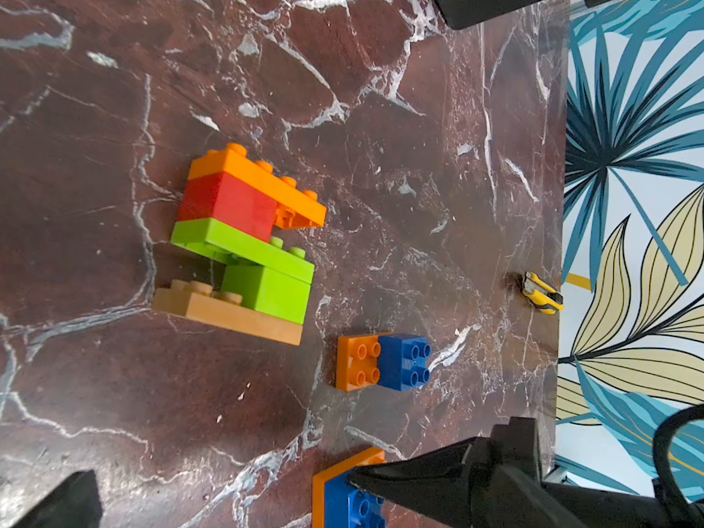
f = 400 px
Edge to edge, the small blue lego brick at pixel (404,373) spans 3.5 cm.
